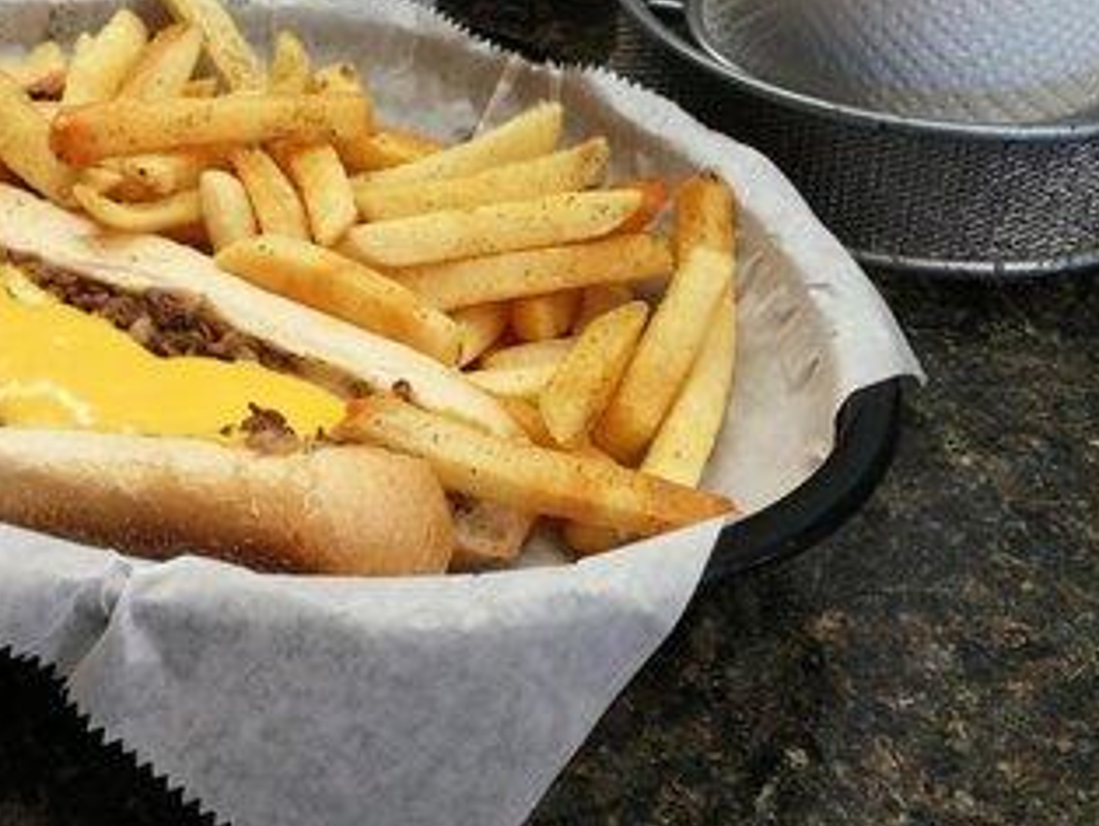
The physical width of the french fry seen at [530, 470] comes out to 14 mm.
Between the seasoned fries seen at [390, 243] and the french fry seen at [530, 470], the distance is 100 mm.
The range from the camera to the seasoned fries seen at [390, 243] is 713 mm.
